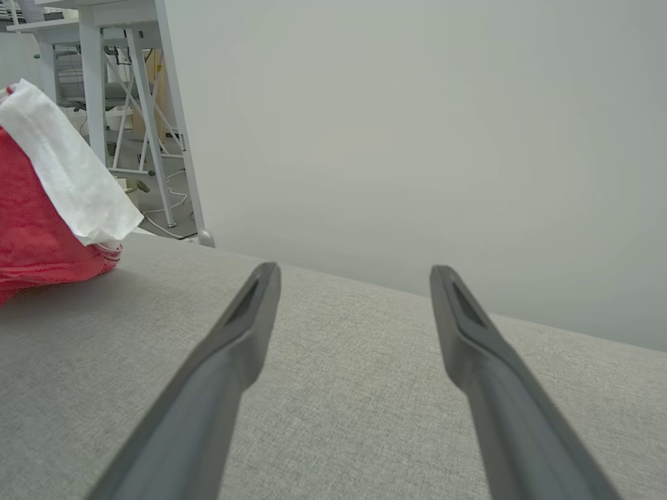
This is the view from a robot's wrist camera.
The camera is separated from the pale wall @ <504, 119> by 461 mm.
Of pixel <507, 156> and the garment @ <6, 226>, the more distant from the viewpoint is pixel <507, 156>.
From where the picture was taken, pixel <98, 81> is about 1051 mm away.
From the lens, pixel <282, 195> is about 698 mm away.
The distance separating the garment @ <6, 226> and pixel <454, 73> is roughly 496 mm.
